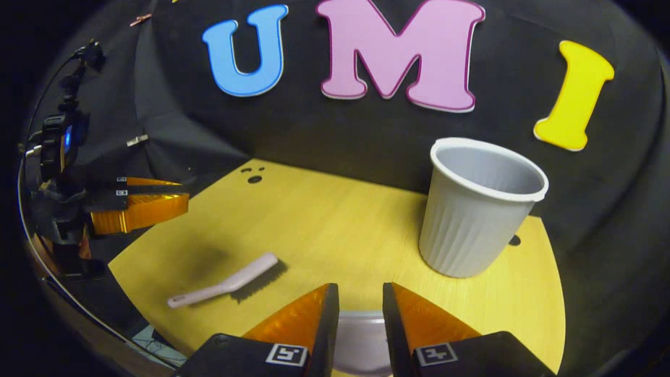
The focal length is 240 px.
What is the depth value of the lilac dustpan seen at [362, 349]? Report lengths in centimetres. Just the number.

29.3

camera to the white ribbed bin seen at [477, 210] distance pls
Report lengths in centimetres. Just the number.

30.6

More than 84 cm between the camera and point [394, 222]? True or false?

False

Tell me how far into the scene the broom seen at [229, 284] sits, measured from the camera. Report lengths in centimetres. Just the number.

36.4

